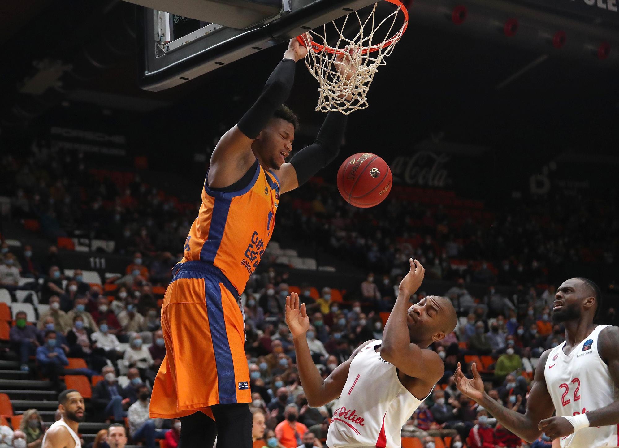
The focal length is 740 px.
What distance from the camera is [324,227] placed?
64.4 feet

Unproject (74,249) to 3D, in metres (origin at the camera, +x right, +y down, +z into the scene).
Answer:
(-4.80, 0.52, 15.16)

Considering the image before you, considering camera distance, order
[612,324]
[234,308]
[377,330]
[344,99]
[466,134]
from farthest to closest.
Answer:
[466,134] > [612,324] > [377,330] > [344,99] > [234,308]

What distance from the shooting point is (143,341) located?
1140 centimetres

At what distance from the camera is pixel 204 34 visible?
11.6 ft

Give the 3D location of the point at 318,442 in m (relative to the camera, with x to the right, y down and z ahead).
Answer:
(0.10, 2.58, 8.78)

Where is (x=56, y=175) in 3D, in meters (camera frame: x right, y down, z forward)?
(-5.97, -1.13, 17.52)

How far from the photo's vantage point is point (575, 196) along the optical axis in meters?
25.7

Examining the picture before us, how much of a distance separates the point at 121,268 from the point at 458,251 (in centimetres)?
1042

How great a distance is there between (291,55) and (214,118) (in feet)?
51.8

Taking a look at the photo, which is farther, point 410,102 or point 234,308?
point 410,102

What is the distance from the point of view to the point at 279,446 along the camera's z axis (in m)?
8.77

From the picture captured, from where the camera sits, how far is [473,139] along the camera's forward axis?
78.9 ft

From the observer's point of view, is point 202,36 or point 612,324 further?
point 612,324

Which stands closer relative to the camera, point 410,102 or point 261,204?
point 261,204

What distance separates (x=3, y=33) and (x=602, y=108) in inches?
632

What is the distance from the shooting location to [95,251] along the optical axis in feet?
50.2

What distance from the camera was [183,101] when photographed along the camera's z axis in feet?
63.3

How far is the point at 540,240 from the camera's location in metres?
23.0

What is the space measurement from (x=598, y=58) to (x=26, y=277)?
504 inches

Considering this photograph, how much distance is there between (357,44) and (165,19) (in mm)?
1152

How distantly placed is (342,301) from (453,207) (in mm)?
8876

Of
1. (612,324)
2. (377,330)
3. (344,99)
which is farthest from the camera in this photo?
(612,324)
